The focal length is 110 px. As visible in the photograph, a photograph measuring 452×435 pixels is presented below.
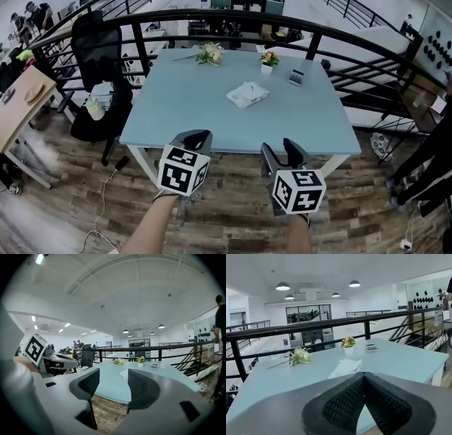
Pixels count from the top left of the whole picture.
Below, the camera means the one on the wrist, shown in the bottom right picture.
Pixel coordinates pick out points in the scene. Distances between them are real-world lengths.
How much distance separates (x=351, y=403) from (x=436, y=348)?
2.896 metres

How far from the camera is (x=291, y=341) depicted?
23.445ft

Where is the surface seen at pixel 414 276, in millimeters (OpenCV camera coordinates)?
(2543, -2264, 2717)

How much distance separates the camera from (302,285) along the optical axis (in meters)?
5.404

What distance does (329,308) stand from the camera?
21.728ft

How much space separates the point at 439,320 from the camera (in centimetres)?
137.9

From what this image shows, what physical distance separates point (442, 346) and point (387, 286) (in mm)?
3449

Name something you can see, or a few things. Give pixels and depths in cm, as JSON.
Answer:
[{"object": "pale pack", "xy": [346, 366], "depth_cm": 58.8}]

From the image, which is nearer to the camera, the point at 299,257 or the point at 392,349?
the point at 392,349

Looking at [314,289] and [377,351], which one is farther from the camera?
[314,289]

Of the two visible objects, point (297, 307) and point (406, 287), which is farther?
point (297, 307)

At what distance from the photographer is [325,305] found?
659.0cm

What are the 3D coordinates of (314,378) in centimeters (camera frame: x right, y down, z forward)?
(-13.2, 18.1, 61.0)

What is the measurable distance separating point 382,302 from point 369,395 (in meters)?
5.220

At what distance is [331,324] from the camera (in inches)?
43.77

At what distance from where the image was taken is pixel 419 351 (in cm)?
68.8

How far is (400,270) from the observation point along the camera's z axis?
9.891ft

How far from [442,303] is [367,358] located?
536.1 cm
